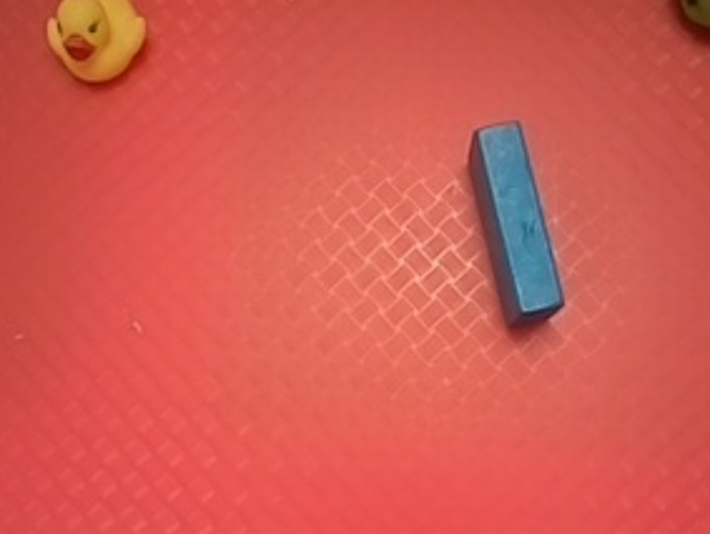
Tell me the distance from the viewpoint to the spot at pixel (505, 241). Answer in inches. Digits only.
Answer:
10.6
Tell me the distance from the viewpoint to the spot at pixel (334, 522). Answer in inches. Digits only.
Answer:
10.8
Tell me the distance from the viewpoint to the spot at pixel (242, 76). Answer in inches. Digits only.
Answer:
12.4
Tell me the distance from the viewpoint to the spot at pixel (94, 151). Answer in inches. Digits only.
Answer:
12.3
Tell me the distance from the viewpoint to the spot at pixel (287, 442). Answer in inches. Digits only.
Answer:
11.1
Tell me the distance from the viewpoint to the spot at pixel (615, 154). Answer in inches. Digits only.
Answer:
11.7
